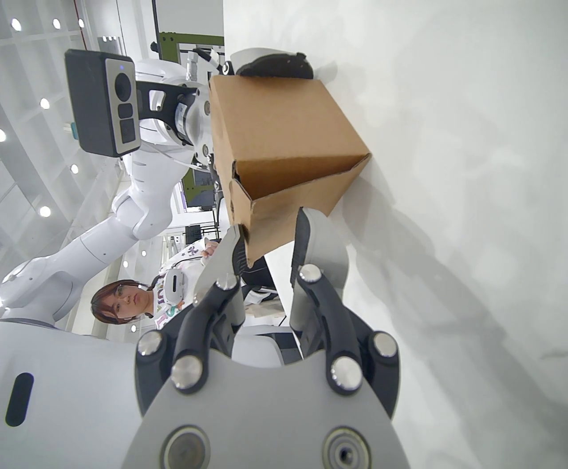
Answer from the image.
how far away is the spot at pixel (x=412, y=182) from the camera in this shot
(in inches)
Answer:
3.9 inches
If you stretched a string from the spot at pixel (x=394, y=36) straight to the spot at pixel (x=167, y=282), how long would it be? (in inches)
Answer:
39.9 inches
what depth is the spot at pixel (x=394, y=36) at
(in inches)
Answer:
3.7 inches
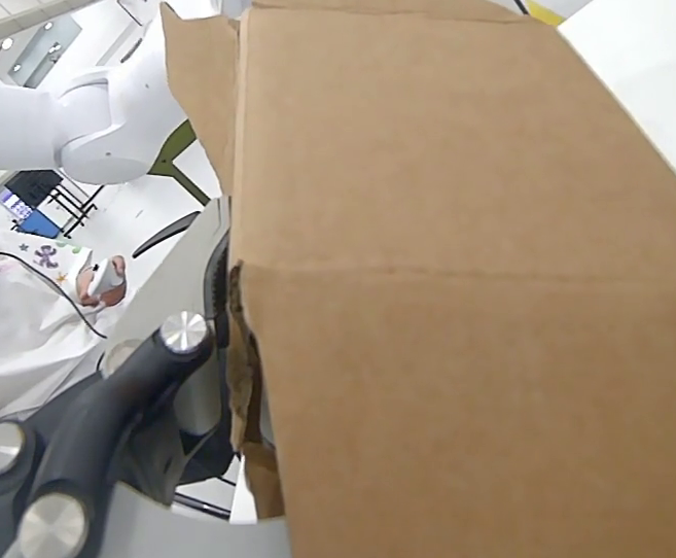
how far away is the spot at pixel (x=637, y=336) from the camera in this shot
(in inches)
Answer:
3.0 inches
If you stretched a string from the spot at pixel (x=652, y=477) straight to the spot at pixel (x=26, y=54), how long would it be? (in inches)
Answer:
262.2 inches
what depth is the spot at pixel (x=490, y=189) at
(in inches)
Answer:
3.4 inches
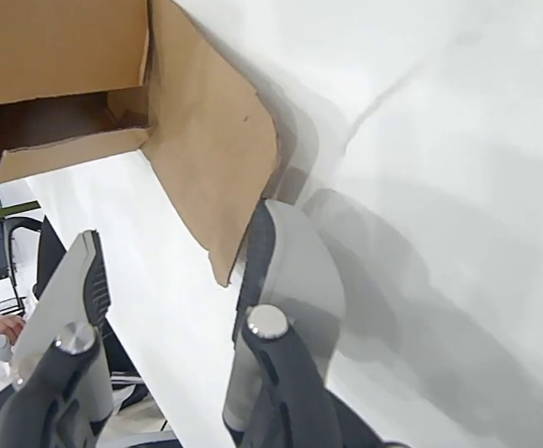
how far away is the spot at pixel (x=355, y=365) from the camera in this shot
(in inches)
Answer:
4.8 inches
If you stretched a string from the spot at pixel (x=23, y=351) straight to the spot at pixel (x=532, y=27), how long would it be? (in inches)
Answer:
4.4 inches
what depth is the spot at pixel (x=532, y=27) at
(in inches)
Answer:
2.7 inches
